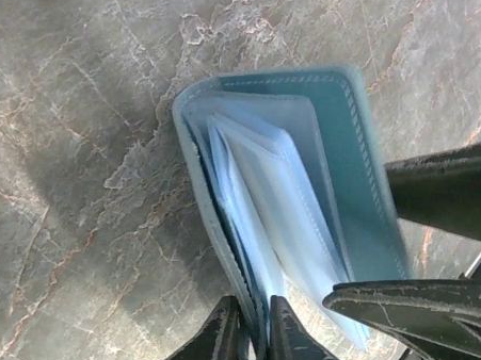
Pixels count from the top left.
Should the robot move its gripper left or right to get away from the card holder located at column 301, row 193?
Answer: Left.
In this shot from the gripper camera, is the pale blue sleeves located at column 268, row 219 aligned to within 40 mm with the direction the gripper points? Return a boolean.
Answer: True
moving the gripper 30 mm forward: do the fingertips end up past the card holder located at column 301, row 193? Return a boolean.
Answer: True
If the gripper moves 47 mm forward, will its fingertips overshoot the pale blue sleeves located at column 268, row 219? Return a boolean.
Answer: True
